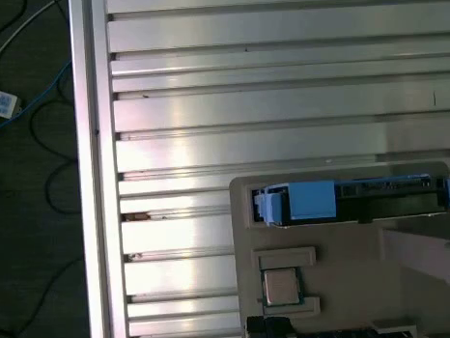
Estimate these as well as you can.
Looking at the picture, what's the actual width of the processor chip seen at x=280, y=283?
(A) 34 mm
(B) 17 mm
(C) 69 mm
A
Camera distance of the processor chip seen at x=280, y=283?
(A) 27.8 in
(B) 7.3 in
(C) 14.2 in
C
